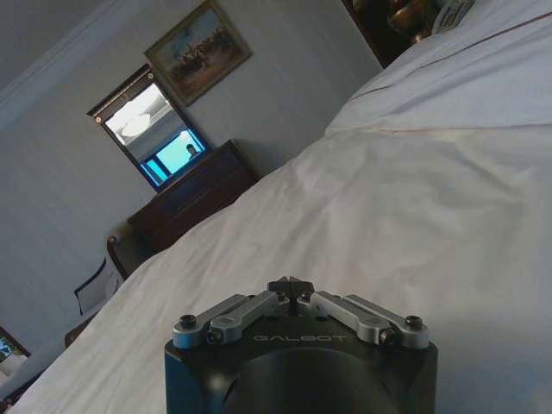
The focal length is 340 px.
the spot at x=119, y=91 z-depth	10.0 feet
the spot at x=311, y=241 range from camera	1.6 feet
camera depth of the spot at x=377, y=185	1.6 feet
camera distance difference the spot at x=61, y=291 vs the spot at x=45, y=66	1.7 feet
